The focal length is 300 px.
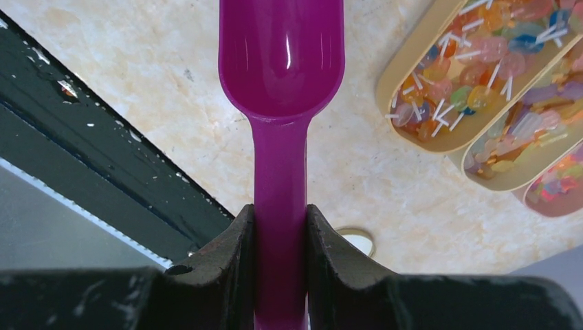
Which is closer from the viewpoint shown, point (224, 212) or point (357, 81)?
point (357, 81)

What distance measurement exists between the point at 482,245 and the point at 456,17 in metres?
0.365

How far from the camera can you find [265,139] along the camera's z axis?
12.7 cm

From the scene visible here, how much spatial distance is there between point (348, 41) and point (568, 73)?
0.647 feet

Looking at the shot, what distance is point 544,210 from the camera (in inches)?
14.05

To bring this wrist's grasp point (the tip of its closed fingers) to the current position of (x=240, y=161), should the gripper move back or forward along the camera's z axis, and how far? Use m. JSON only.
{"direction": "forward", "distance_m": 0.172}

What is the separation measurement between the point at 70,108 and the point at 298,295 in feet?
0.901

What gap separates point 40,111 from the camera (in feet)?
0.877

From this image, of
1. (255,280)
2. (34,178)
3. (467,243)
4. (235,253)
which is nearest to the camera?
(235,253)

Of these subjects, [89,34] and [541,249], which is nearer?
[89,34]

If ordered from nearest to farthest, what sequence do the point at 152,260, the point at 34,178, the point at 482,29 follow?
the point at 482,29 < the point at 34,178 < the point at 152,260

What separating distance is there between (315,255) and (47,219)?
378 millimetres

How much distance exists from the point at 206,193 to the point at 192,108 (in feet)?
0.348

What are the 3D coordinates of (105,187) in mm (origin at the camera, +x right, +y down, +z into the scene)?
(-200, 22, 317)

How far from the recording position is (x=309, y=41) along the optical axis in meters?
0.137

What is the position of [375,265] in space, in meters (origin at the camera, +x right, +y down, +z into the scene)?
(0.021, 0.025, 0.076)

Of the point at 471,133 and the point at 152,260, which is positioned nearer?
the point at 471,133

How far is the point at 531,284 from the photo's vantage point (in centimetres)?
3.3

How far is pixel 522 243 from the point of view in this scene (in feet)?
1.487

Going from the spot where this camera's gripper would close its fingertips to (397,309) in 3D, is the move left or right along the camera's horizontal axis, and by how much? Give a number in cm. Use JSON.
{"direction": "right", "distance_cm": 1.7}

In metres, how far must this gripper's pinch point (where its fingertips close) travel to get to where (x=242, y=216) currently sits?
0.035

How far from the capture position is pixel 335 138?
1.032ft

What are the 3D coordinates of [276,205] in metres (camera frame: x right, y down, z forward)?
(-0.006, 0.016, 0.123)

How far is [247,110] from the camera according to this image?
0.422 feet

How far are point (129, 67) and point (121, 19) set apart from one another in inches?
1.50

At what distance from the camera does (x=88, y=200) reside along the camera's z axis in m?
0.325

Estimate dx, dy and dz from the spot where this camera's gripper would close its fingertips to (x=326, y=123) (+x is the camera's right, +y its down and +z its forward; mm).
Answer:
(40, -65, 154)
